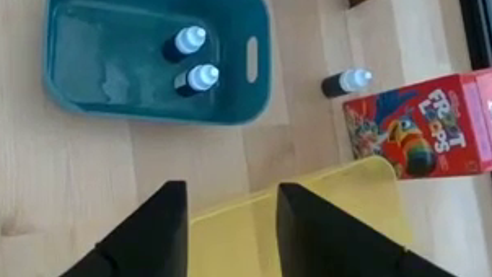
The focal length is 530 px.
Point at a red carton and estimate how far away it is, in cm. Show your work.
Pixel: (435, 126)
Edge pixels: (420, 84), (441, 174)
Span in pixels = √((441 − 420)² + (174 − 84)²) = 92 px
True span ≈ 6.8 cm
Depth = focal length × true span / span in pixels = 530 × 6.8 / 92 = 39.2 cm
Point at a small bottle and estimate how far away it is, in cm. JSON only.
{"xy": [199, 79], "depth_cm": 37.1}
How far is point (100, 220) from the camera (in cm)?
36.6
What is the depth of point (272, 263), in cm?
41.8
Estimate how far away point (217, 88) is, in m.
0.411
